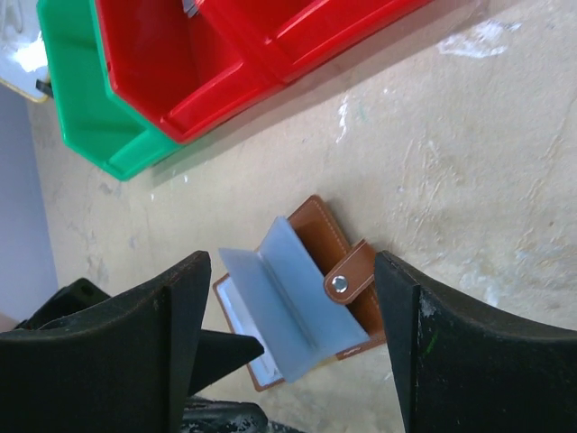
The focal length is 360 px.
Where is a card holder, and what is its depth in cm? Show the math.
Position in the image: (299, 293)
Endpoints: (274, 223), (331, 358)
Apparent size = √((331 − 274)² + (358 − 223)²) = 147 px
True size ≈ 10.0 cm
Depth = focal length × true size / apparent size = 360 × 10.0 / 147 = 24.5 cm
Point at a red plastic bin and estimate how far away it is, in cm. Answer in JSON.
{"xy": [177, 68], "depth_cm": 29.5}
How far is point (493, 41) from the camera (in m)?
0.170
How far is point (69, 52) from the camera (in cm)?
35.0
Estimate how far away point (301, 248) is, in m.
0.239
